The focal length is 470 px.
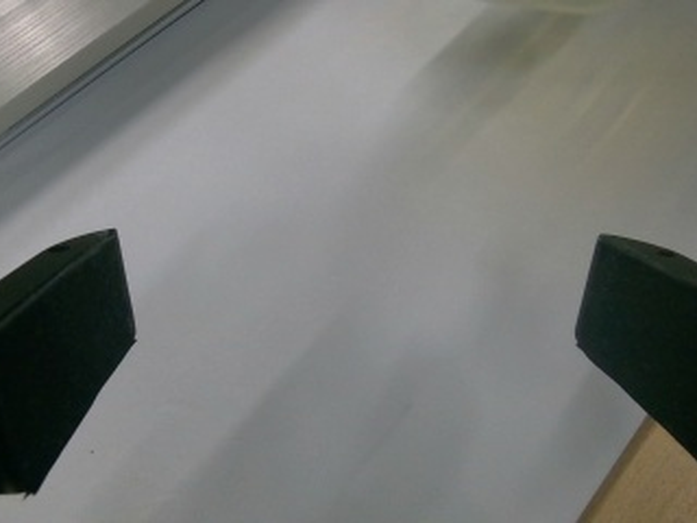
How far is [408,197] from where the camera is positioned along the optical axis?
16.3cm

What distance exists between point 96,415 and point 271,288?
64 mm

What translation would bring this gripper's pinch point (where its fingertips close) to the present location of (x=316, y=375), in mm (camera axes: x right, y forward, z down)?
(-13, 24, 31)

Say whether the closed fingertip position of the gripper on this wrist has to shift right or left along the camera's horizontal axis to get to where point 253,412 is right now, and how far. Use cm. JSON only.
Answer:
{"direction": "left", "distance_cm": 3.0}

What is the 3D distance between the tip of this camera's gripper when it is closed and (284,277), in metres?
0.048

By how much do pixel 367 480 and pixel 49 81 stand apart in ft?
0.681

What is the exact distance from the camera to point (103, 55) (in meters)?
0.210

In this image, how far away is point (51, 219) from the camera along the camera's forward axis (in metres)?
0.178

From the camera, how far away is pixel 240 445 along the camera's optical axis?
12.8 cm

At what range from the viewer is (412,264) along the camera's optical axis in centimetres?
15.0

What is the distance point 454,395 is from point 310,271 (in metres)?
0.058

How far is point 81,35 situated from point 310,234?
152 mm

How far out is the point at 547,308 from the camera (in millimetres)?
138

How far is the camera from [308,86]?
7.74 inches

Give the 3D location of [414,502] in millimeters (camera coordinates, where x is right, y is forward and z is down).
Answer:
(16, 117, 59)

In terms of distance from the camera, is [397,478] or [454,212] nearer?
[397,478]

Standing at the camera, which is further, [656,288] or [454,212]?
[454,212]

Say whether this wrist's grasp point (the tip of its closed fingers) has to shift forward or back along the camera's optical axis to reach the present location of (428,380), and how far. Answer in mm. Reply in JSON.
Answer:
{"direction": "forward", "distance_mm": 20}

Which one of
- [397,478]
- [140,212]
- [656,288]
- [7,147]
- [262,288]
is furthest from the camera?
[7,147]

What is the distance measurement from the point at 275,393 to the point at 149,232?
7.9 centimetres

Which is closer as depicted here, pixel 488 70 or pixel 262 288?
pixel 262 288

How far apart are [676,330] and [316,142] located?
13.7 centimetres

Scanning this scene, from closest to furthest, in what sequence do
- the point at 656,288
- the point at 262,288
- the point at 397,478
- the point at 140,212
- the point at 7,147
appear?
the point at 656,288
the point at 397,478
the point at 262,288
the point at 140,212
the point at 7,147

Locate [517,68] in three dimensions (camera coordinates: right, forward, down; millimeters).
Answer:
(65, 186, -75)

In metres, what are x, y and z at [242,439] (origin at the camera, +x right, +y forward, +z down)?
(-0.029, 0.129, 0.049)

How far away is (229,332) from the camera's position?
14.5cm

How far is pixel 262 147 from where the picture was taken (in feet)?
0.600
